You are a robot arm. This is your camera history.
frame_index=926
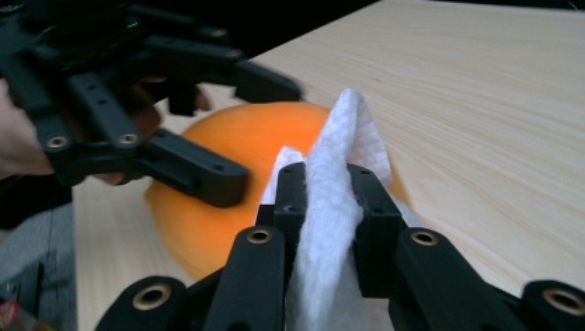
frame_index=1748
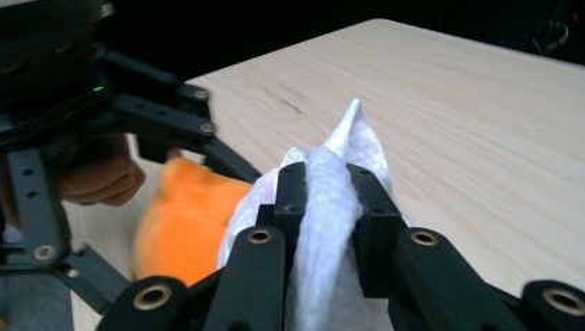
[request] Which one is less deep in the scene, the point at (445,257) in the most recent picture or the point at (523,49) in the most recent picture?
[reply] Of the point at (523,49) in the most recent picture and the point at (445,257) in the most recent picture, the one nearer the lens is the point at (445,257) in the most recent picture.
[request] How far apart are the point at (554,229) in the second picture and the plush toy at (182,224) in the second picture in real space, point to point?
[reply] The plush toy at (182,224) in the second picture lies at a distance from the point at (554,229) in the second picture of about 10.0 in.
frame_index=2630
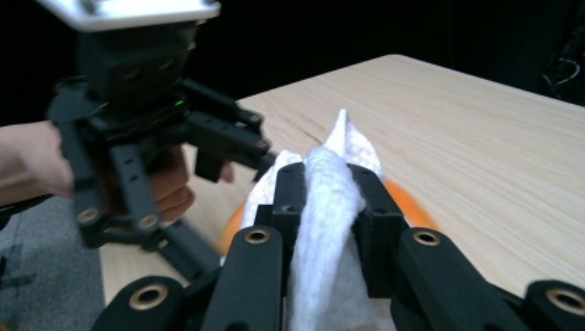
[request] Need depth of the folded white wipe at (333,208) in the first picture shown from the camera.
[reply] In camera coordinates, the folded white wipe at (333,208) in the first picture shown has a depth of 3.0 in.
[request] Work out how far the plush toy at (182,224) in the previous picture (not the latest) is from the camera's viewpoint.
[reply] The plush toy at (182,224) in the previous picture (not the latest) sits 4.5 in from the camera.
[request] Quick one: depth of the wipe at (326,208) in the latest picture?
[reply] The distance between the lens and the wipe at (326,208) in the latest picture is 3.0 in.
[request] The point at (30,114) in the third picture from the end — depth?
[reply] The estimated depth of the point at (30,114) in the third picture from the end from the camera is 4.6 in.
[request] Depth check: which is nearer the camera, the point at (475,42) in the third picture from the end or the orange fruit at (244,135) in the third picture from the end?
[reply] Between the point at (475,42) in the third picture from the end and the orange fruit at (244,135) in the third picture from the end, the one closer to the camera is the orange fruit at (244,135) in the third picture from the end.
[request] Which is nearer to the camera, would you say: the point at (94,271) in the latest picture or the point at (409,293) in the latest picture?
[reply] Measured from the camera, the closer of the point at (94,271) in the latest picture and the point at (409,293) in the latest picture is the point at (409,293) in the latest picture.
